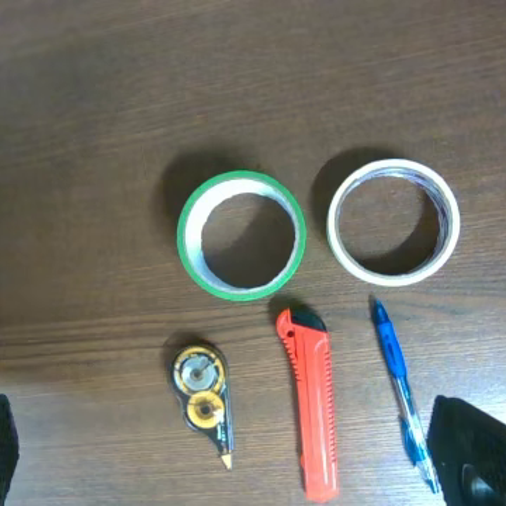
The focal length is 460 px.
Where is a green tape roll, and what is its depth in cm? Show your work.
Position in the image: (235, 183)
Edges: (241, 170), (241, 300)
Apparent size = 300 − 170 = 130 px
Real size ≈ 8.9 cm
Distance from the camera = focal length × real size ÷ apparent size = 460 × 8.9 ÷ 130 = 31.5 cm
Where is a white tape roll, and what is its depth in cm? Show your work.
Position in the image: (404, 169)
Edges: (394, 159), (394, 286)
Apparent size = 286 − 159 = 127 px
Real size ≈ 9.0 cm
Distance from the camera = focal length × real size ÷ apparent size = 460 × 9.0 ÷ 127 = 32.6 cm
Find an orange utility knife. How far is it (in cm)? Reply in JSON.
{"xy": [304, 335], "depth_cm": 33.8}
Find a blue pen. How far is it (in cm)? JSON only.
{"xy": [413, 430], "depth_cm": 33.5}
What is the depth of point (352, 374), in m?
0.346
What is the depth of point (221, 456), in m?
0.356
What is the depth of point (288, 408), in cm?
35.2
